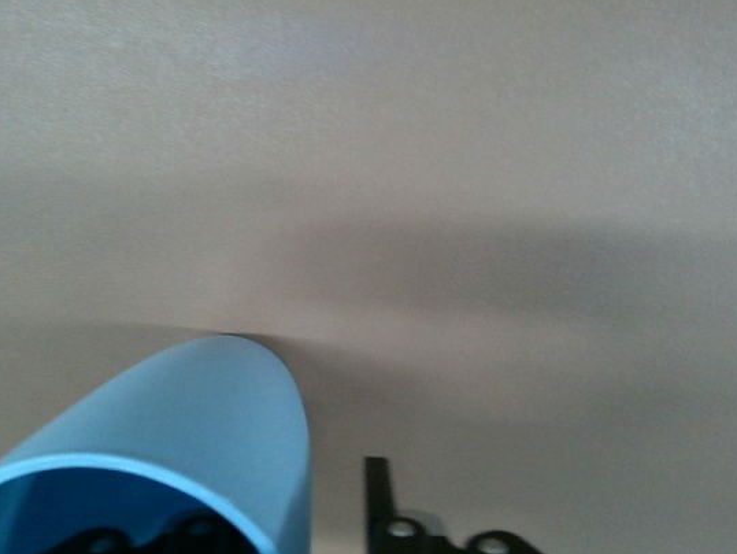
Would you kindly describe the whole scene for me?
Most of the view is a plain greyish-beige surface with soft, blurry shadows across it. A light blue, hollow rounded object is at the lower left, with dark parts visible inside its opening. Black parts with metal screws can be seen along the bottom edge.

From where this photo was taken, how far away is the point @ (207, 431)? Give it in cm. Digits only.
11.0

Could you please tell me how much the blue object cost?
Sorry, I can't tell from a photo.

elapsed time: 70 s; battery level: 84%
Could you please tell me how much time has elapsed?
The elapsed time is 70 seconds.

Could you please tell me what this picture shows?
It shows a light blue, hollow rounded object and some black parts with metal screws in front of a plain greyish-beige surface.

